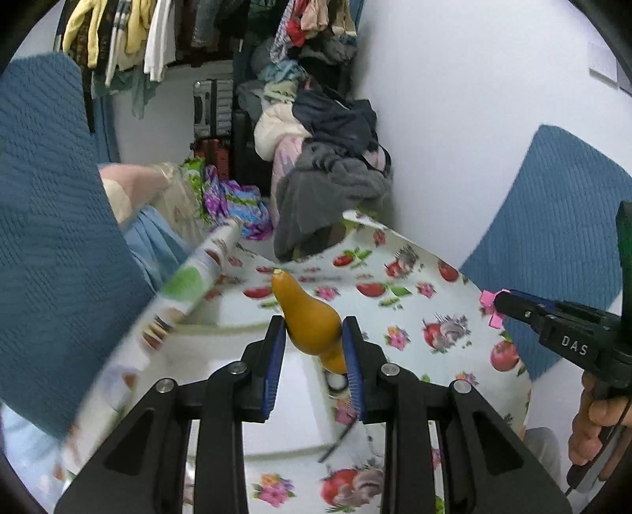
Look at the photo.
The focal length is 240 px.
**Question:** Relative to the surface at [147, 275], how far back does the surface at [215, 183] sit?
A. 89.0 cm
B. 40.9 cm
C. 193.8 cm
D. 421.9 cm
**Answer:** A. 89.0 cm

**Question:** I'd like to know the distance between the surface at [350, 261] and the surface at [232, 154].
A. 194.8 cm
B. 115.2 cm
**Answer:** B. 115.2 cm

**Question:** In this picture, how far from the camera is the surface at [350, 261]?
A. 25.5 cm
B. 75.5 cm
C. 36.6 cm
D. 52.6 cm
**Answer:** B. 75.5 cm

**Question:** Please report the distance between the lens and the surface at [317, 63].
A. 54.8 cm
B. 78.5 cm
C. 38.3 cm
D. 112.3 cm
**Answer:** D. 112.3 cm

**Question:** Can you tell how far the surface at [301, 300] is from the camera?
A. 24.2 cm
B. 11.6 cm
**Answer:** B. 11.6 cm

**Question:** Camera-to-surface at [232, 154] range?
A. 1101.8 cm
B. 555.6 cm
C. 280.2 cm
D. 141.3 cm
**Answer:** D. 141.3 cm

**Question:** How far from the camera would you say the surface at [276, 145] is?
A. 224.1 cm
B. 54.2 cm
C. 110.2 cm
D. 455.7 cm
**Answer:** C. 110.2 cm

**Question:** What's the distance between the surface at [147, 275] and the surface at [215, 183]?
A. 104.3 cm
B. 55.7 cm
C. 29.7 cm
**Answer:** A. 104.3 cm

